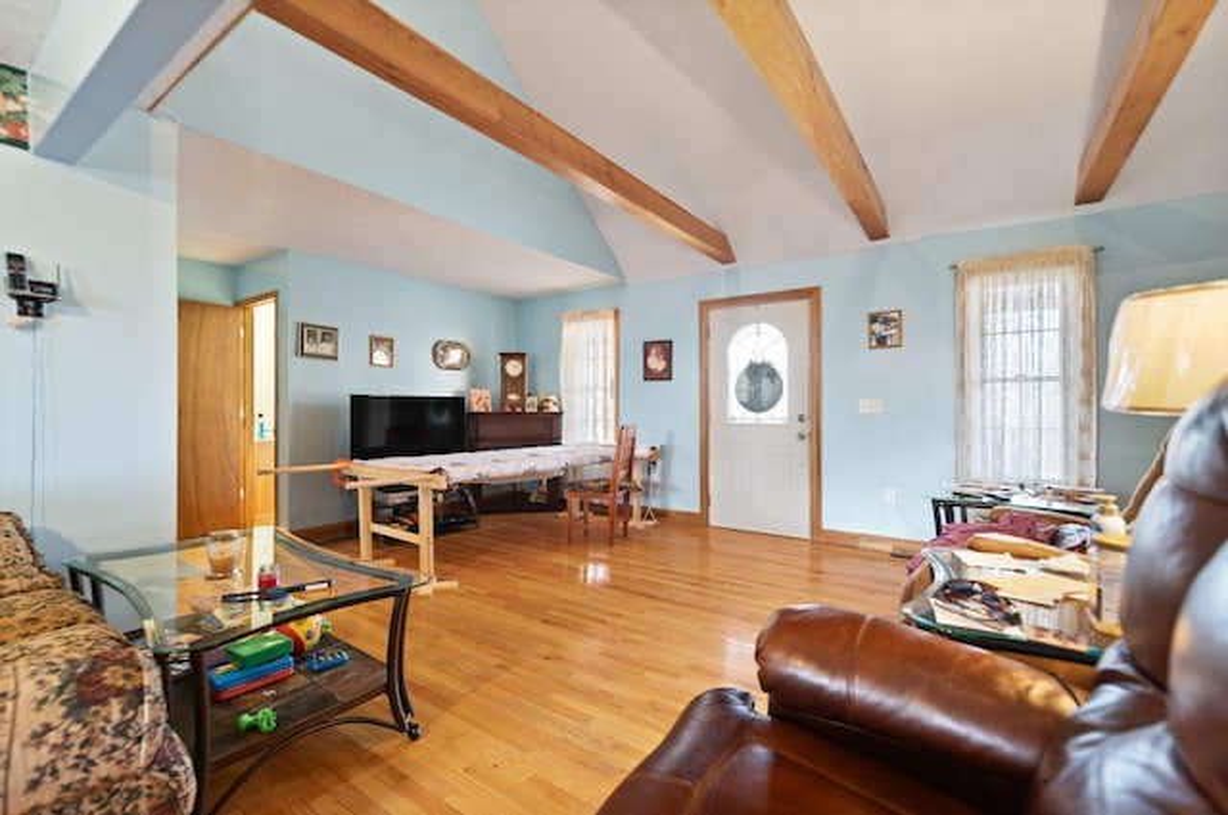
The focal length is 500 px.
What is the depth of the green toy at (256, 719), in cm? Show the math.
Opposite edges: (237, 725), (277, 718)
Real size ≈ 11.8 cm
Size in the image = √((277 - 237)² + (725 - 718)²) = 41 px
Depth = focal length × real size / size in the image = 500 × 11.8 / 41 = 143.9 cm
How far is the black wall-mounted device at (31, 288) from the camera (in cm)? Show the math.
Opposite edges: (21, 253), (21, 317)
Real size ≈ 25.4 cm
Size in the image = 317 - 253 = 64 px
Depth = focal length × real size / size in the image = 500 × 25.4 / 64 = 198.4 cm
